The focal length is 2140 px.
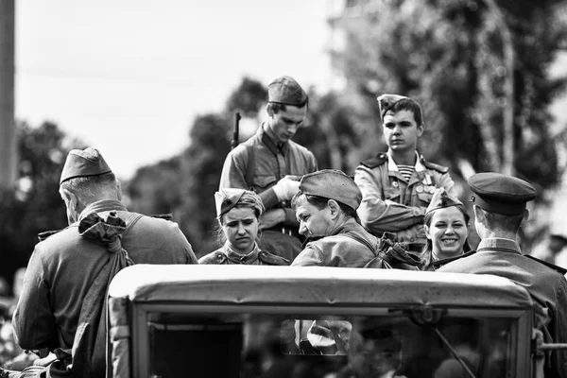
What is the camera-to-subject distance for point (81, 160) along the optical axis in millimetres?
11881

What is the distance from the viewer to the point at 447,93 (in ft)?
211

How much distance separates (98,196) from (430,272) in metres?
2.97

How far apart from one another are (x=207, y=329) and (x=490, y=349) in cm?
119

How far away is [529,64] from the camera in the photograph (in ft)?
207

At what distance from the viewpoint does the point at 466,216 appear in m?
14.1

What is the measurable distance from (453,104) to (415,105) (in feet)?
162

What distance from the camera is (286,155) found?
1590 centimetres

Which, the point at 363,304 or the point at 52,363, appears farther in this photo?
the point at 52,363

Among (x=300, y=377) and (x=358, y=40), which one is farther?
(x=358, y=40)

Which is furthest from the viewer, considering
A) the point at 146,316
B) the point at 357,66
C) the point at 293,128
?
the point at 357,66

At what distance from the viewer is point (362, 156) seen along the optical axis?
216 ft

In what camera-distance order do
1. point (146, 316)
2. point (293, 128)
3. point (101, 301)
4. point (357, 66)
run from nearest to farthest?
1. point (146, 316)
2. point (101, 301)
3. point (293, 128)
4. point (357, 66)

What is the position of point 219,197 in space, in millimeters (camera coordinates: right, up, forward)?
(-404, -57, 13554)

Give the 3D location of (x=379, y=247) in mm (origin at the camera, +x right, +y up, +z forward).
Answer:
(543, -329, 12121)

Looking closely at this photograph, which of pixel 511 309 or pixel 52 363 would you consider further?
pixel 52 363

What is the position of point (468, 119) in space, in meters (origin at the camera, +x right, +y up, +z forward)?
(5.53, 2.08, 64.15)

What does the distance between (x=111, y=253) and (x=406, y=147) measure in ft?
13.3

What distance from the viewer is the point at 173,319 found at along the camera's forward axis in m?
8.70

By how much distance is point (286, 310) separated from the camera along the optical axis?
8.69 meters

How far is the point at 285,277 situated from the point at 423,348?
2.29 feet

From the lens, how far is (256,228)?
13730 millimetres

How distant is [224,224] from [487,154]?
5017 centimetres
